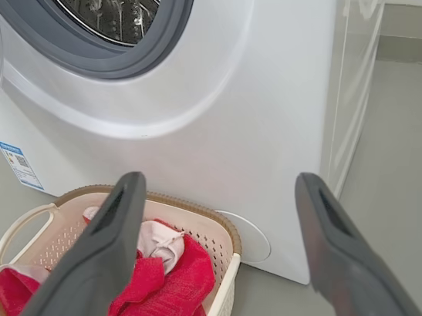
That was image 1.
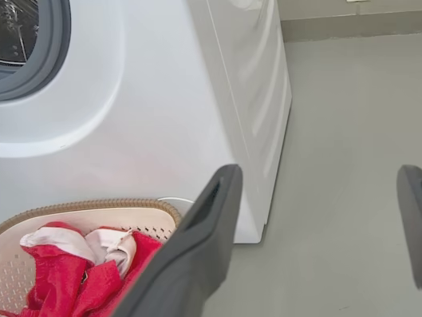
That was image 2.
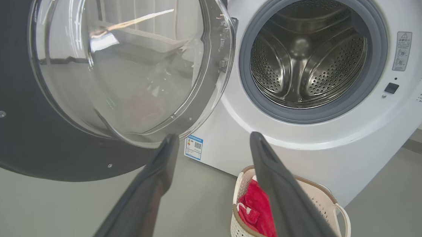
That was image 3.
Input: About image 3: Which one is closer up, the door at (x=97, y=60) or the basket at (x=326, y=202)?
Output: Closer: the door
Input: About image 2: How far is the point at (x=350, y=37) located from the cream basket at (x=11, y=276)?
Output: My estimate is 978 mm.
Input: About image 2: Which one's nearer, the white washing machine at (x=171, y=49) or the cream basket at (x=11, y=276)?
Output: Pretty sure it's the white washing machine.
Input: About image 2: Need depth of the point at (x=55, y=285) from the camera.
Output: Roughly 598 mm.
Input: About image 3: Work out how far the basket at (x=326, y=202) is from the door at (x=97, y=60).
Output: It's about 679 mm.
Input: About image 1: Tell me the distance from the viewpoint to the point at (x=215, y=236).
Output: It's 518 mm away.
